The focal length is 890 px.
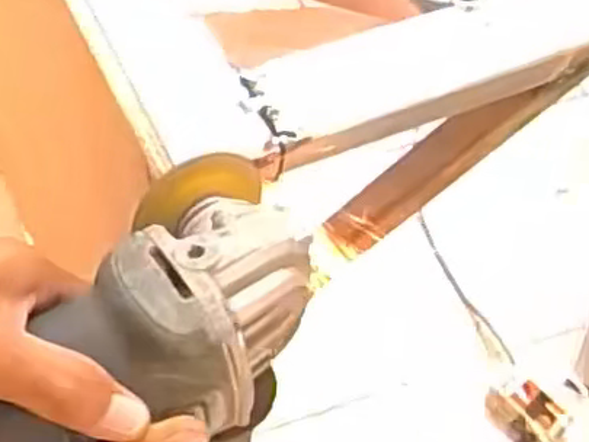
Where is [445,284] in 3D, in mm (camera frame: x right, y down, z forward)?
(217, 92, 1306)

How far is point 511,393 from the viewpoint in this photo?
47.93 inches

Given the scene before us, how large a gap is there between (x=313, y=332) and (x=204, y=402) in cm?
95.7

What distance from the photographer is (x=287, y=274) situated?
350 millimetres

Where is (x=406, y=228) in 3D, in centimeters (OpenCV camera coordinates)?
(16.4, 1.2, 132.9)

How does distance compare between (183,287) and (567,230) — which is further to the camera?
(567,230)

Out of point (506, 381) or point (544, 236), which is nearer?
point (506, 381)

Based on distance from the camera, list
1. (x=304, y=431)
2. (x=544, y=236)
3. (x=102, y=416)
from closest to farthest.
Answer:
(x=102, y=416)
(x=304, y=431)
(x=544, y=236)

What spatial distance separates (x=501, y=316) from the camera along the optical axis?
1.29 meters

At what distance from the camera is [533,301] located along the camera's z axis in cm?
130.7

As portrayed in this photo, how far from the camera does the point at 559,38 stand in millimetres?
462

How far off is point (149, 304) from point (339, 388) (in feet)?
3.06

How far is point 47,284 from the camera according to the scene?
336 millimetres

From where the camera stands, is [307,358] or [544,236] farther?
[544,236]

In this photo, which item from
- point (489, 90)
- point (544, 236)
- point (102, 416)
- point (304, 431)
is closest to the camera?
point (102, 416)

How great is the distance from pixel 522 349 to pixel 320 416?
0.30 meters

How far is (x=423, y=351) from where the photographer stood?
4.119ft

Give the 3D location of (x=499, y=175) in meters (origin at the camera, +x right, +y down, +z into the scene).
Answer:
(0.314, -0.070, 1.410)

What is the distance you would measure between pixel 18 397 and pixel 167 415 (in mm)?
55

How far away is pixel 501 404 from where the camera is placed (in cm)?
120.0

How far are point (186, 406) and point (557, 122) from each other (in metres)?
1.28

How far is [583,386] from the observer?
124.6 cm

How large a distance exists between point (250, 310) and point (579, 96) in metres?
1.30
